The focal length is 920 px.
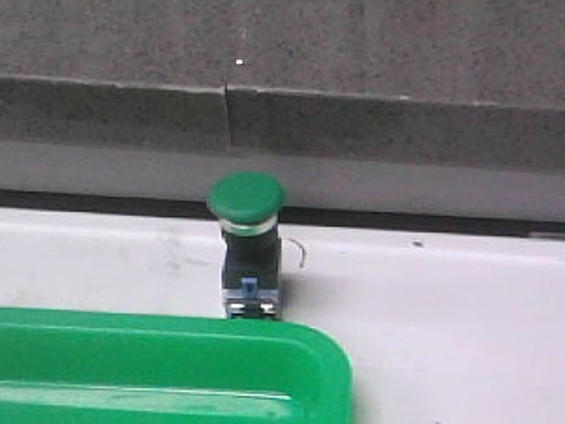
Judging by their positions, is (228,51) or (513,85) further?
(228,51)

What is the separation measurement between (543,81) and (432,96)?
0.066 m

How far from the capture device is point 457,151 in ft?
1.673

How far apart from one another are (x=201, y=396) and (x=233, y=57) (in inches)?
7.68

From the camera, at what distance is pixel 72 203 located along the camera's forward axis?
0.591 m

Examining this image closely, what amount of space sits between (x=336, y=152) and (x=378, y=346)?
0.374 ft

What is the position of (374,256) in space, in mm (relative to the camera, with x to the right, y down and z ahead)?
(54, 26, 540)

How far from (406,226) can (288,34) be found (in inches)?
5.26

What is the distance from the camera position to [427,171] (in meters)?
0.536

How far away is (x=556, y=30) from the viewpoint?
55.5 centimetres

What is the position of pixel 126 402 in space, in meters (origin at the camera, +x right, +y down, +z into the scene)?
(-0.075, 0.093, 0.455)

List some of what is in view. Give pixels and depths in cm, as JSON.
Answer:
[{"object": "green tray", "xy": [331, 391], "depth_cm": 42.3}, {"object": "green button", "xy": [248, 244], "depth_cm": 46.8}]

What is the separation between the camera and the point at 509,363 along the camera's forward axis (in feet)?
1.534

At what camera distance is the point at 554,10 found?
1.895ft

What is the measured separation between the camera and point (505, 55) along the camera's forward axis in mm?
533

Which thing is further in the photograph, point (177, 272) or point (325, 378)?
point (177, 272)

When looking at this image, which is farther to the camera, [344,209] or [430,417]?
[344,209]

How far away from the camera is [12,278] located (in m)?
0.535
